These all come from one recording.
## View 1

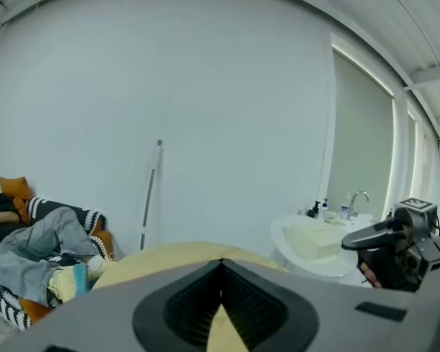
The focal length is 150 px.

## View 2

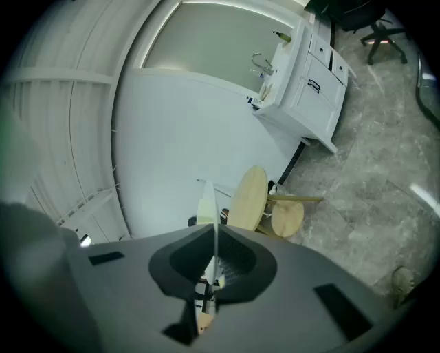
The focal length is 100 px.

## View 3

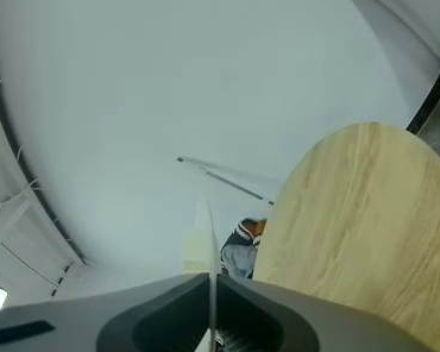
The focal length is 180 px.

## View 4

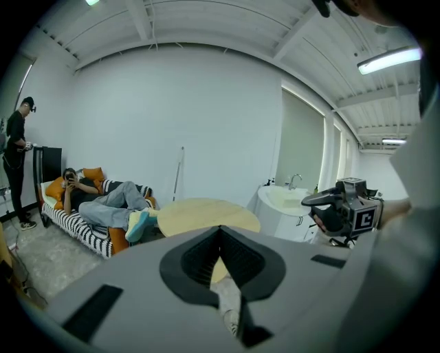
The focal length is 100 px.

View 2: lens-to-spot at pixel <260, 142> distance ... 1115 millimeters
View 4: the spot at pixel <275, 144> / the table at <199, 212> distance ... 1272 millimeters
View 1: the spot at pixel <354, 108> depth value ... 1150 millimeters
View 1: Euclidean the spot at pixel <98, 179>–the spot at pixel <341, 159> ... 1864 millimeters
